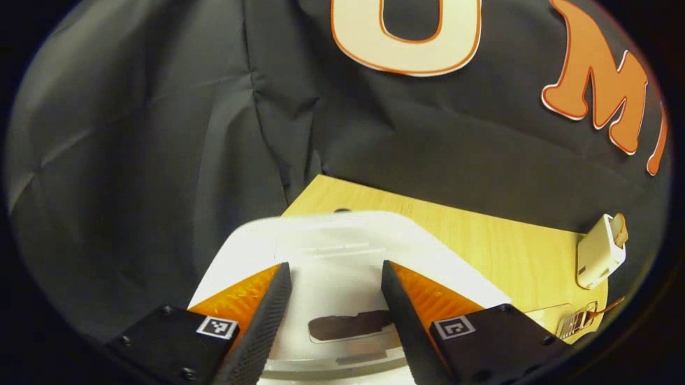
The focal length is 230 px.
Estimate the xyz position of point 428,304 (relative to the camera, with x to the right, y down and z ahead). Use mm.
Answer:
(45, 67, 98)

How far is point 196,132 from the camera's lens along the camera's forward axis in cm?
39.0

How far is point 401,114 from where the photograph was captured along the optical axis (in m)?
0.269

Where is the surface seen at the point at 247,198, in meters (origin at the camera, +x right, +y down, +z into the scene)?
(-0.240, 0.022, 0.528)

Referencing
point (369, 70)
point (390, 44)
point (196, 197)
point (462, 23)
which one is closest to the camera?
point (462, 23)

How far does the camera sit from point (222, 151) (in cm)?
44.8

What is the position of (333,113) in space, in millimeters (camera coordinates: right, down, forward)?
(-14, -146, 344)

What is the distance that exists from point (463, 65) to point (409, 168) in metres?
0.180

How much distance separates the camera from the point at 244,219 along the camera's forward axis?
549 millimetres

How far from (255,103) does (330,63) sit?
0.201 meters

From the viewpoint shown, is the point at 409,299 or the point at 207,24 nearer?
the point at 409,299

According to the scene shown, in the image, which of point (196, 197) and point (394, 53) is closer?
point (394, 53)

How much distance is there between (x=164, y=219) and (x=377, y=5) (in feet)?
1.981

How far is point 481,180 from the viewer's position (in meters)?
0.259

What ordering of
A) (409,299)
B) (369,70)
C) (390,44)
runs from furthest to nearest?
(369,70) > (390,44) > (409,299)

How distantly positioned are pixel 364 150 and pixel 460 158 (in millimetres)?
149

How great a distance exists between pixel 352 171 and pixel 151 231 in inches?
18.89

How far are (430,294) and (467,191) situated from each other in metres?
0.226

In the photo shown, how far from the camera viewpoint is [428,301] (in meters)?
0.101

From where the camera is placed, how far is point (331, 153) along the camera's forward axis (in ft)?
1.326

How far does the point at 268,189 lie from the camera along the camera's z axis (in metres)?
0.533

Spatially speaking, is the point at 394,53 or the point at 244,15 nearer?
the point at 394,53

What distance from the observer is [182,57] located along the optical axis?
283 millimetres
